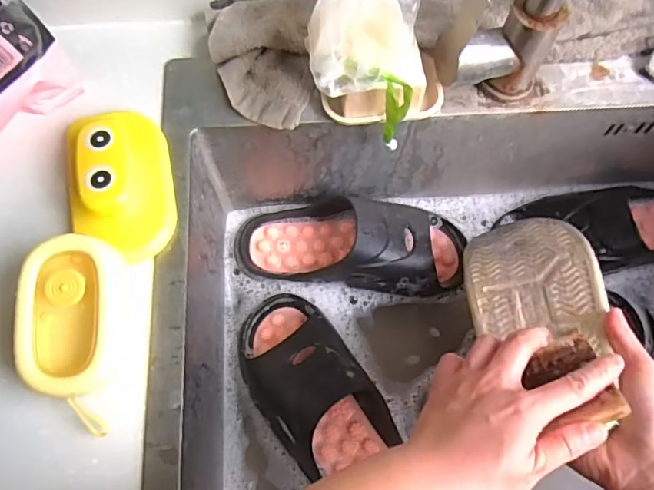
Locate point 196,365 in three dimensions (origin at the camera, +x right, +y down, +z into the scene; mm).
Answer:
(-102, 94, 414)

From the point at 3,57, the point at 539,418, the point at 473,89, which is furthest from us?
the point at 473,89

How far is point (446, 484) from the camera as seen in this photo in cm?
29.3

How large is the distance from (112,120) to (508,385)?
0.334 m

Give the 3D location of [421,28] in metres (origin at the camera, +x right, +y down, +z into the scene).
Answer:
(0.083, -0.191, 0.470)

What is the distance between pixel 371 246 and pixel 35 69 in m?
0.321

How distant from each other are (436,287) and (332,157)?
16.9 cm

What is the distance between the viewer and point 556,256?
0.452 metres

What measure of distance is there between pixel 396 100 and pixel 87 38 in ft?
0.964

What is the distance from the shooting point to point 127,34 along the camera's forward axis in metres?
0.488

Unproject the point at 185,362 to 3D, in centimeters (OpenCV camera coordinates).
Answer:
(-10.1, 8.4, 37.9)

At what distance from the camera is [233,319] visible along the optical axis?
0.540 m

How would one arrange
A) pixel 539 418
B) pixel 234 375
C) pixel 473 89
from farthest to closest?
pixel 234 375
pixel 473 89
pixel 539 418

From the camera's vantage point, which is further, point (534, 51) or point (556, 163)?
point (556, 163)

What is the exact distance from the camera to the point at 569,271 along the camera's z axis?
0.434 meters

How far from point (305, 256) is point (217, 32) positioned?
0.232 m

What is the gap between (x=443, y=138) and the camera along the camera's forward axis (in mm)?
493

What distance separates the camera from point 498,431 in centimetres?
30.4

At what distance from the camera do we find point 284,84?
1.505ft

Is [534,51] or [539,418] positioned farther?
[534,51]

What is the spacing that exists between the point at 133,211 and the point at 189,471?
0.622ft

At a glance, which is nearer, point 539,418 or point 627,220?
point 539,418

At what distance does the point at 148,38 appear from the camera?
0.488 metres
